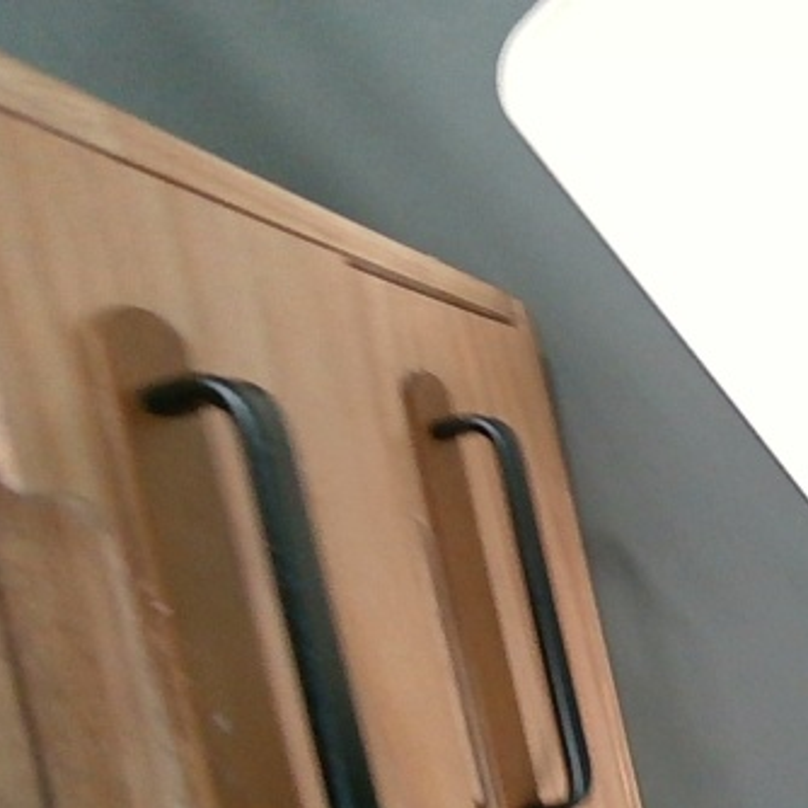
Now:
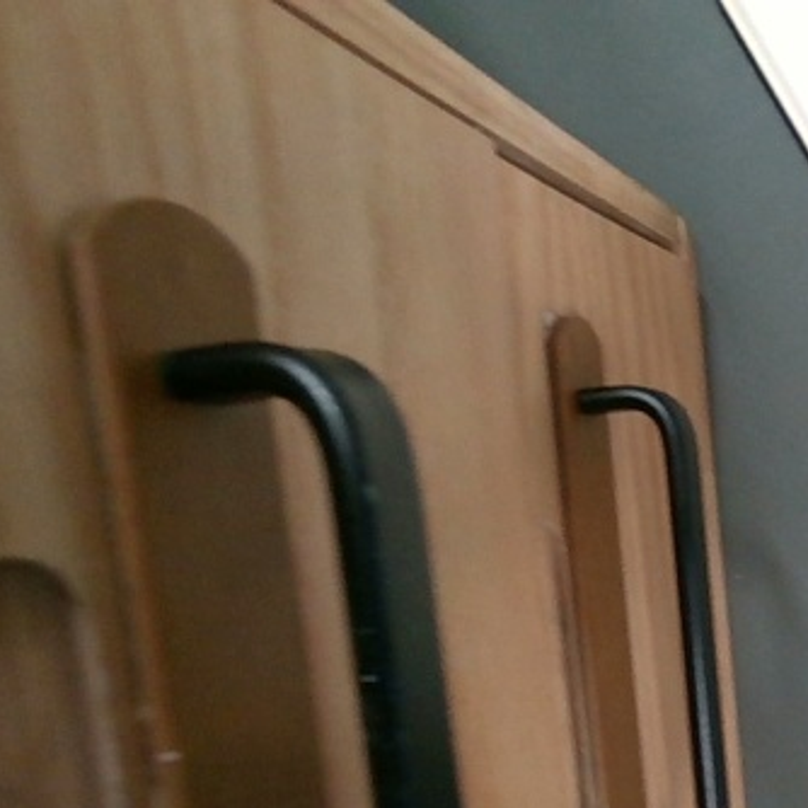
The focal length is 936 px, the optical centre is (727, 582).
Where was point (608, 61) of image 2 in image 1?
[450, 192]
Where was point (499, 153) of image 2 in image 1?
[350, 264]
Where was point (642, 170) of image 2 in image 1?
[485, 269]
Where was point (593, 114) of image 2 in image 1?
[443, 232]
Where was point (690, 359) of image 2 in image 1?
[535, 403]
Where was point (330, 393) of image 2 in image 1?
[239, 398]
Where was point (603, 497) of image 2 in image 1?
[461, 499]
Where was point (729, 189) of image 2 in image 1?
[552, 276]
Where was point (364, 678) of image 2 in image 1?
[271, 550]
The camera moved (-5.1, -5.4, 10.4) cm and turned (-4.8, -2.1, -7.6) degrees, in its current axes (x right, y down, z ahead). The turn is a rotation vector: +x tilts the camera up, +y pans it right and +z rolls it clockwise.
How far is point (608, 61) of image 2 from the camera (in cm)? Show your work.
Same point in image 1: (450, 192)
Lens distortion: small
Corrected for the turn = (450, 192) rotated by (4.8, 2.1, 7.6) degrees = (537, 68)
Shift in x = 537 − 608 = -71 px
Pixels from centre = 537 − 727 = -190 px
Depth = (focal length × move right − pixels from centre × move ahead) ÷ shift = (936 × (-5.1) − (-190) × 10.4) ÷ (-71) = (-4773.6 − (-1976)) ÷ (-71) = -2797.6 ÷ (-71) = 39.4 cm
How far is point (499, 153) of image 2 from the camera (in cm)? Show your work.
Same point in image 1: (350, 264)
Lens distortion: small
Corrected for the turn = (350, 264) rotated by (4.8, 2.1, 7.6) degrees = (428, 132)
Shift in x = 428 − 499 = -71 px
Pixels from centre = 428 − 727 = -299 px
Depth = (focal length × move right − pixels from centre × move ahead) ÷ shift = (936 × (-5.1) − (-299) × 10.4) ÷ (-71) = (-4773.6 − (-3109.6)) ÷ (-71) = -1664 ÷ (-71) = 23.4 cm
